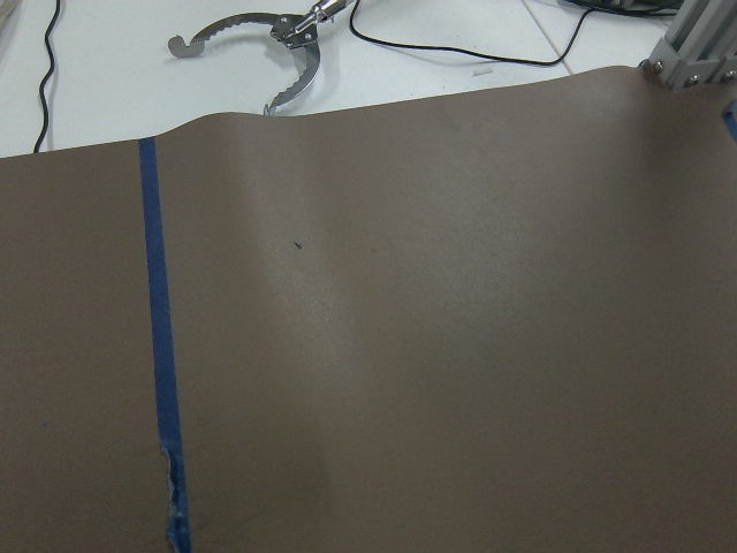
The straight-line distance between the surface at (698, 335) and the surface at (612, 504) is 11.1 centimeters.
Comparing the surface at (47, 395) with the surface at (131, 151), the nearer to the camera is the surface at (47, 395).
The depth of the surface at (612, 504) is 24.8 centimeters.
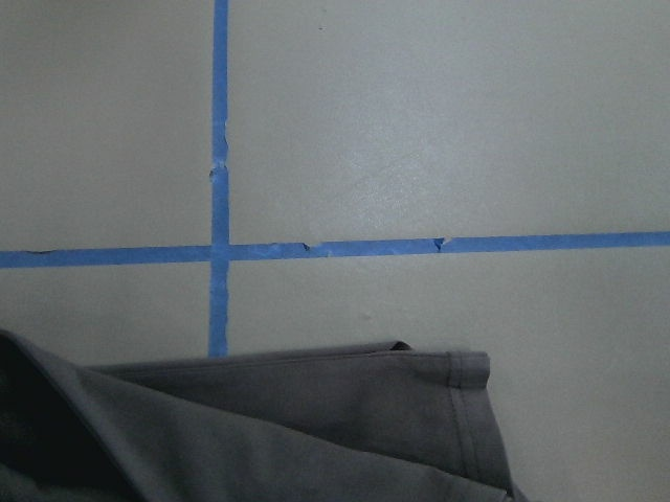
The straight-line distance between the surface at (596, 20) and the surface at (40, 208) is 44.5 centimeters.
Comparing the surface at (357, 156) with the surface at (558, 342), the nearer to the camera is the surface at (558, 342).
The depth of the surface at (29, 22) is 33.9 centimeters.
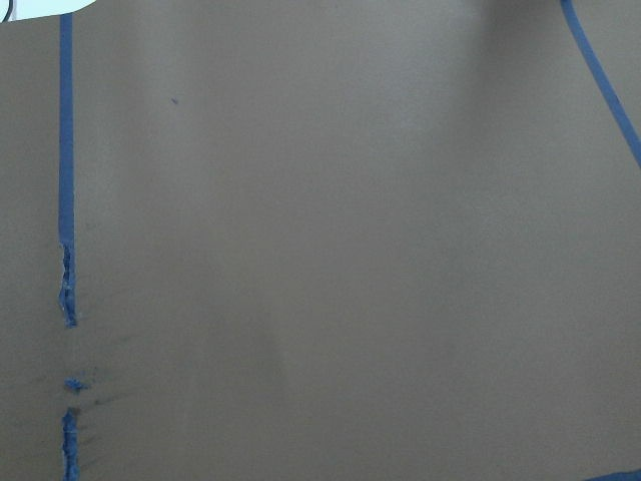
The straight-line distance between the surface at (532, 277) and the surface at (543, 457) is 10.6 centimeters.
The depth of the surface at (420, 378) is 27.5 centimeters.
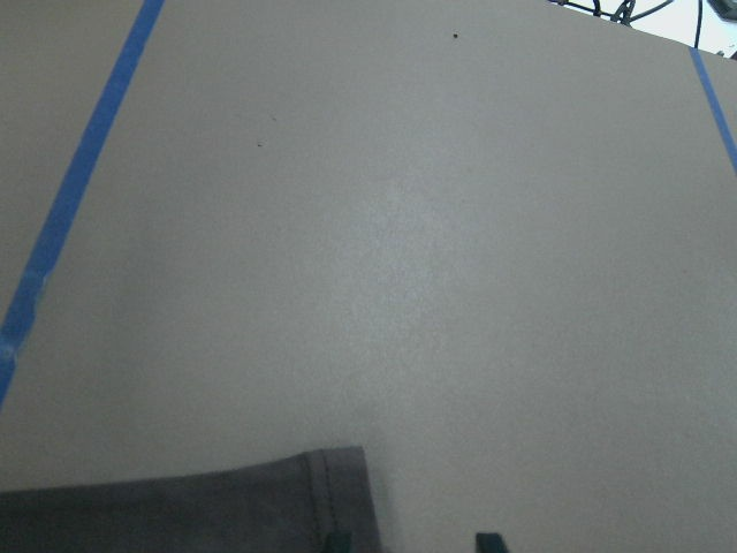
The straight-line distance between the surface at (243, 280) and the surface at (96, 535) is 10.7 centimeters.
The depth of the surface at (243, 280) is 23.3 centimeters.
